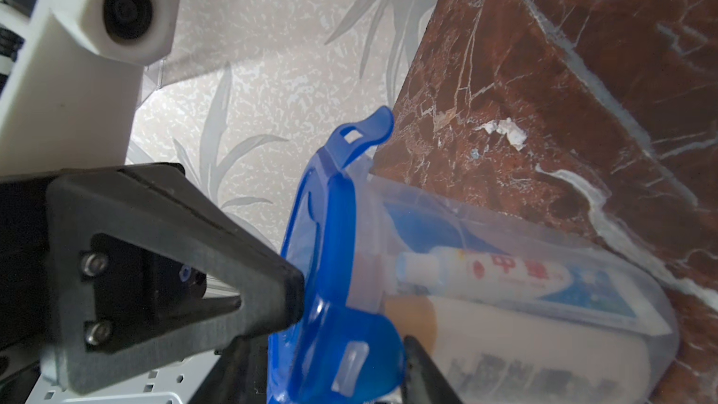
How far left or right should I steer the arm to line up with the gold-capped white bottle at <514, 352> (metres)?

0.06 right

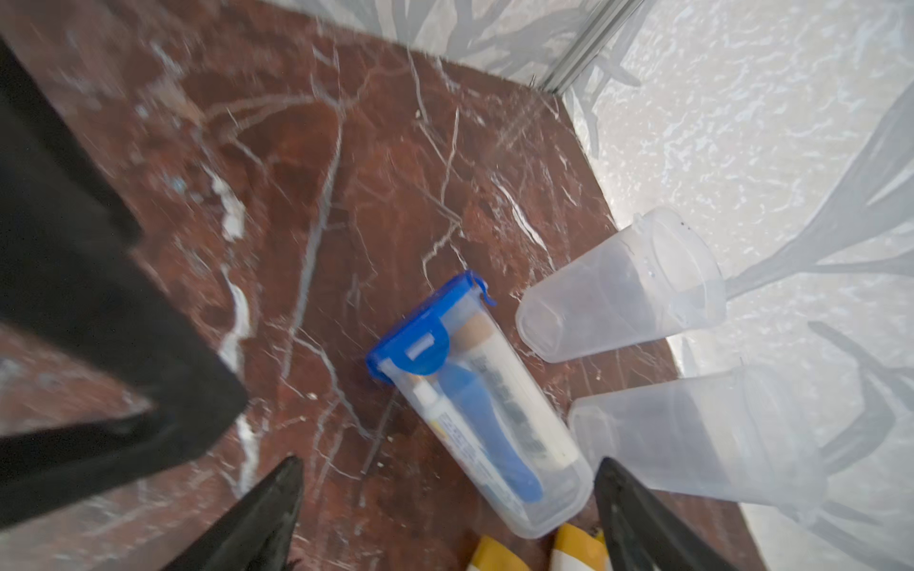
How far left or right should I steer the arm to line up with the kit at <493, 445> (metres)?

0.03 right

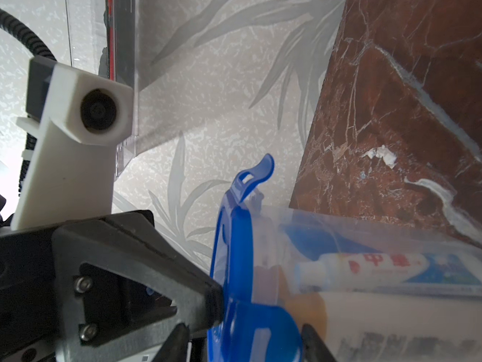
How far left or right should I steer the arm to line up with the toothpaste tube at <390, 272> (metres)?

0.07 right

